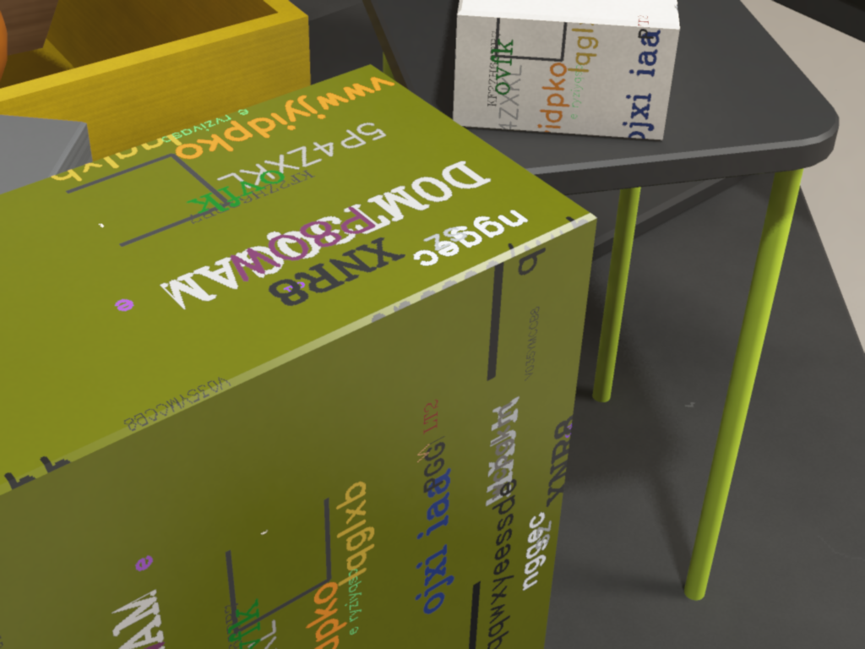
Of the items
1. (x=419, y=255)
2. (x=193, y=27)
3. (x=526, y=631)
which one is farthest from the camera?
(x=193, y=27)

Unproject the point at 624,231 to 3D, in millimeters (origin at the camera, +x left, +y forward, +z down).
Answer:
(-61, 437, -29)

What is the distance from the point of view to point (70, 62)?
652mm

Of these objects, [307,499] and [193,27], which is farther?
[193,27]

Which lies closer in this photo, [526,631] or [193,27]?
[526,631]

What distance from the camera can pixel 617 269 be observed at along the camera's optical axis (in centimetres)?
44.6

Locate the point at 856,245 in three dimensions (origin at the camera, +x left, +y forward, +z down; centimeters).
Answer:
(-50.1, 162.6, -9.3)

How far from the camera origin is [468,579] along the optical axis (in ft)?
0.816

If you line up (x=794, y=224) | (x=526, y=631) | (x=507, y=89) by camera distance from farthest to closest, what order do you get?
(x=794, y=224)
(x=507, y=89)
(x=526, y=631)

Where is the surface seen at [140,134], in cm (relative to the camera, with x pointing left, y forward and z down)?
(9.2, 43.2, -5.9)

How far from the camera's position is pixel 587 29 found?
11.25 inches

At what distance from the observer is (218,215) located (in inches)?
8.33

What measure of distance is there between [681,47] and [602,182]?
5.8 cm

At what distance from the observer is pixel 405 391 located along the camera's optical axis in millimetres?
207

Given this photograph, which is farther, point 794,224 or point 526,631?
point 794,224

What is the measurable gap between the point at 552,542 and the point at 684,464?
20.9 cm

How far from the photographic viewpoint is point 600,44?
28.8 centimetres

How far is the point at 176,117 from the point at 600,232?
0.185 m

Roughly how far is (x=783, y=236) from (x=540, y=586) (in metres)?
0.115

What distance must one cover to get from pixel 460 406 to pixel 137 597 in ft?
0.191

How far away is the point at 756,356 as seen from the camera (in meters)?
0.355

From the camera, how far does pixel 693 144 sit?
11.85 inches

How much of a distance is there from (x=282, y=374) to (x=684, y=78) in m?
0.171
